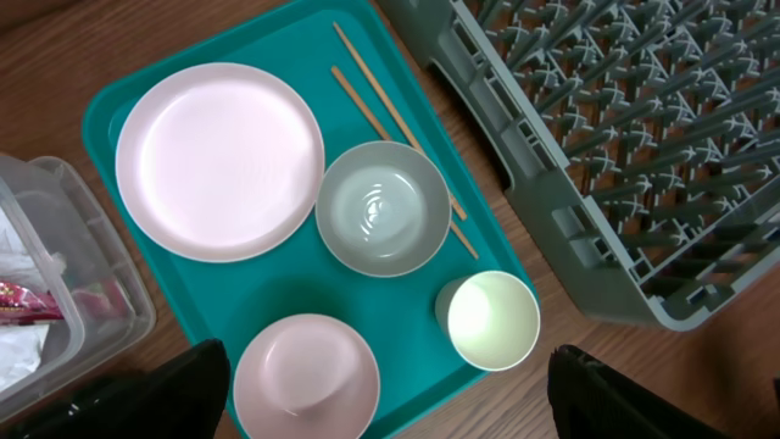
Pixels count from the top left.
- If this photo were mirrored left to right, would the red wrapper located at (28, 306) end up on the left half?
(A) yes
(B) no
- B
- After turning this image 90 degrees to the left, is the red wrapper in the top or bottom half?
(A) bottom
(B) top
- A
